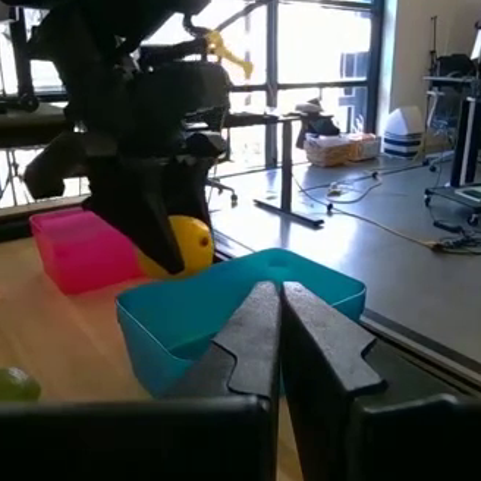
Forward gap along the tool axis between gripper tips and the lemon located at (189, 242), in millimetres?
about 218 millimetres

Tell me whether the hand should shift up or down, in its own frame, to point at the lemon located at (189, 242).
down

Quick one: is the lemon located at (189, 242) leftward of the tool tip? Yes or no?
yes

